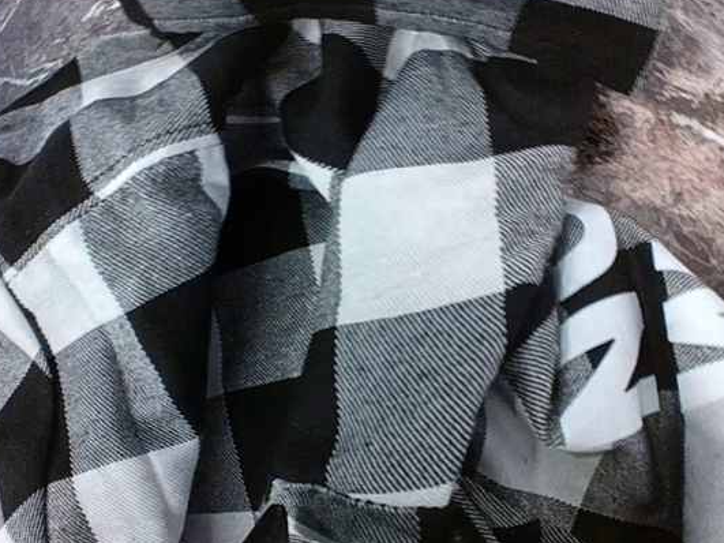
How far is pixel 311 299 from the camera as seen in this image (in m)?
0.138

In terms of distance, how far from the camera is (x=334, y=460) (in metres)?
0.090

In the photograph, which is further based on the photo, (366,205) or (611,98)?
(611,98)

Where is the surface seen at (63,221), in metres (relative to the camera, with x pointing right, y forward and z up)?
(-0.086, 0.115, 0.015)

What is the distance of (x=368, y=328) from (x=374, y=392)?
0.015 m

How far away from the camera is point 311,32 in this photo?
139mm

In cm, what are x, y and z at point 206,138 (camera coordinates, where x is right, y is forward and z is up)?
(-4.2, 11.9, 3.6)

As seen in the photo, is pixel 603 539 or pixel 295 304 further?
pixel 295 304

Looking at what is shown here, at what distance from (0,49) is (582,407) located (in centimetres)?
43.2

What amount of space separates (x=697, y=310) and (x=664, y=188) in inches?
1.78

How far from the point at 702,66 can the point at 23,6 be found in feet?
1.478

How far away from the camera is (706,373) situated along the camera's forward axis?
92 mm

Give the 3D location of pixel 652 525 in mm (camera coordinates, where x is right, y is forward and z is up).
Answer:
(80, 97, -69)

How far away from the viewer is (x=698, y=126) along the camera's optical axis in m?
0.125

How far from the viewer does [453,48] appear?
119mm

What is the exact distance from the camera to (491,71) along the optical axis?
0.375 feet

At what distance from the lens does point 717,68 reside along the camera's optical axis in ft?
0.412

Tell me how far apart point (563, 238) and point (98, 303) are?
0.123m

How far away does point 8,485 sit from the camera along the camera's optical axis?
94 millimetres

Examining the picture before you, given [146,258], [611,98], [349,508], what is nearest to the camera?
[349,508]

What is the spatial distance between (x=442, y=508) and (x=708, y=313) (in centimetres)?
8.3

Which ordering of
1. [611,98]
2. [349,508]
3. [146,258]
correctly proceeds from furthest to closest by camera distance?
[611,98], [146,258], [349,508]

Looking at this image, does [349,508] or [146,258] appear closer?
[349,508]
